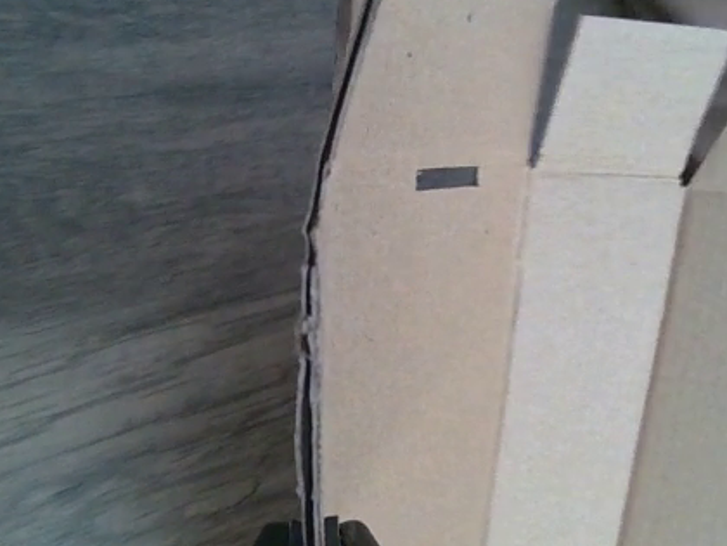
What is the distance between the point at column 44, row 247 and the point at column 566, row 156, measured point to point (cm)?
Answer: ~14.1 cm
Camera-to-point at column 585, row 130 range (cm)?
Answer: 17.0 cm from the camera.
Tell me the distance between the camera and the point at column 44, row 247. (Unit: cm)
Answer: Depth: 18.3 cm.
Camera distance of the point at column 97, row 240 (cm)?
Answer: It's roughly 19.0 cm from the lens.
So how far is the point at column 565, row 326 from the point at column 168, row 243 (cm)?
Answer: Around 11.3 cm.
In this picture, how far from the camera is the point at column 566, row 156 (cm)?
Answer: Close to 17.1 cm.
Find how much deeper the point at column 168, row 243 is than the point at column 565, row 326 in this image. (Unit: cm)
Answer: 2.7 cm behind.
